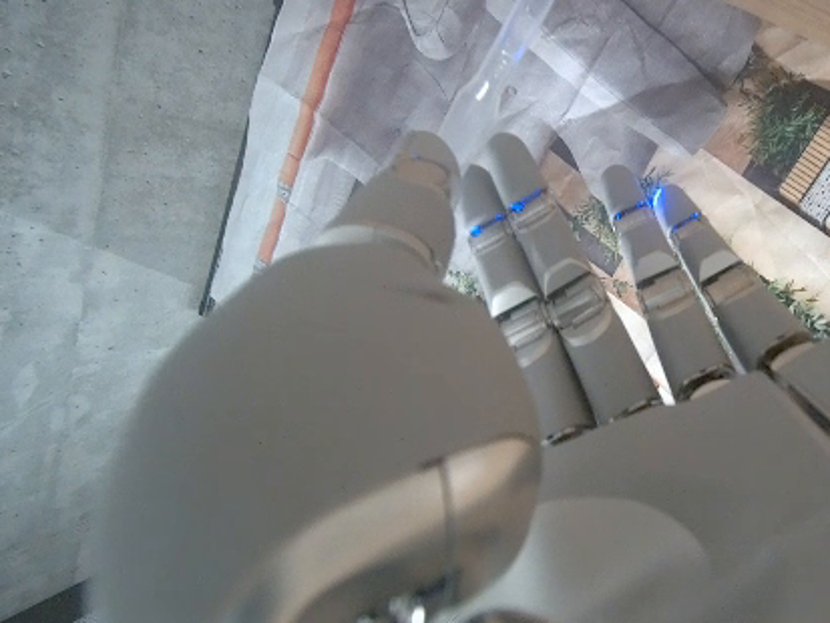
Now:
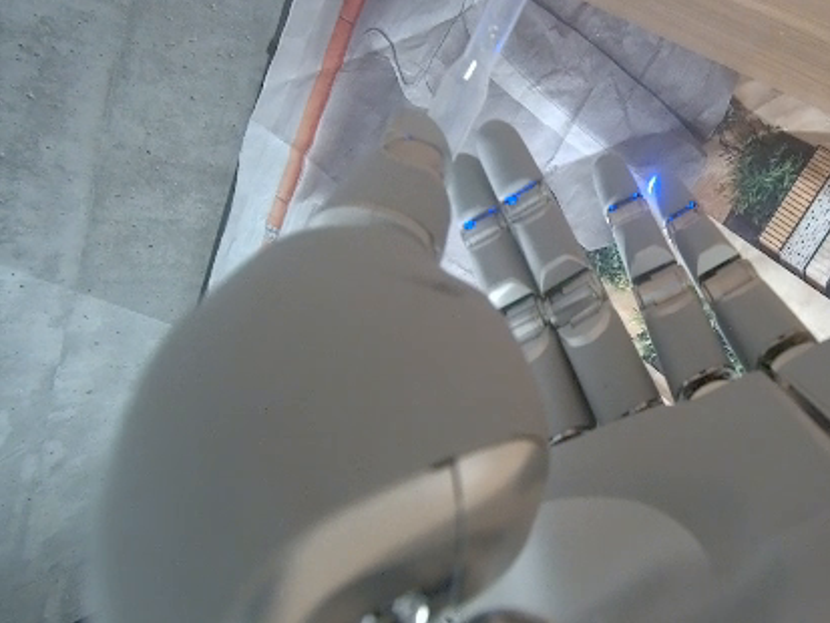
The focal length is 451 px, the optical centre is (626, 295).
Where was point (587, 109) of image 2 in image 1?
[603, 59]
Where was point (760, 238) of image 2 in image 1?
[780, 189]
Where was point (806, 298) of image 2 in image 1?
[825, 251]
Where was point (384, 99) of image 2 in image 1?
[395, 51]
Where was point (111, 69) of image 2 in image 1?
[119, 18]
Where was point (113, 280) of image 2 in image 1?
[130, 236]
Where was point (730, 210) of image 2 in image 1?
[750, 160]
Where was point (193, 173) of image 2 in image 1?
[204, 130]
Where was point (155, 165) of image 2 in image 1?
[166, 120]
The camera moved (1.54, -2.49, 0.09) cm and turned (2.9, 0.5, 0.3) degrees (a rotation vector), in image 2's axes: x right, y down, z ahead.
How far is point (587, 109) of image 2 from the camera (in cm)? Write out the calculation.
Same point in image 1: (603, 59)
Lens distortion: small, but non-square pixels can throw off triangulation
Depth by eye: about 60.9 cm
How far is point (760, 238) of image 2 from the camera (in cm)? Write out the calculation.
Same point in image 1: (780, 189)
Lens distortion: small, but non-square pixels can throw off triangulation
Depth by eye: about 51.3 cm
